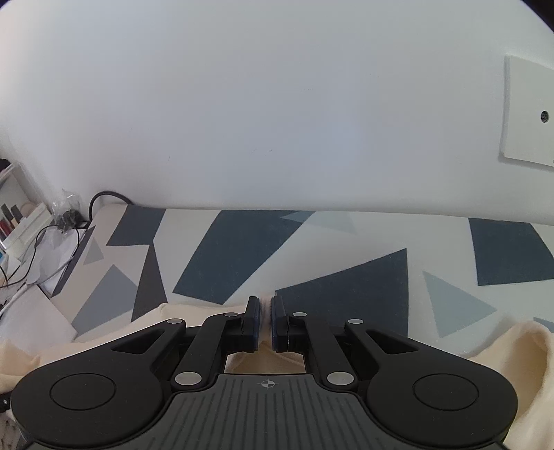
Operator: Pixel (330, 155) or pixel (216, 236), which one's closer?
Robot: Pixel (330, 155).
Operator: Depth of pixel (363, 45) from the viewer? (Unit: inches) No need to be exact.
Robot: 5 in.
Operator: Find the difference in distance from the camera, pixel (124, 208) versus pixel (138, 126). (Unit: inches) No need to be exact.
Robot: 4 in.
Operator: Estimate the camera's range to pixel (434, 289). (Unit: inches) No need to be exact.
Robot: 6 in.
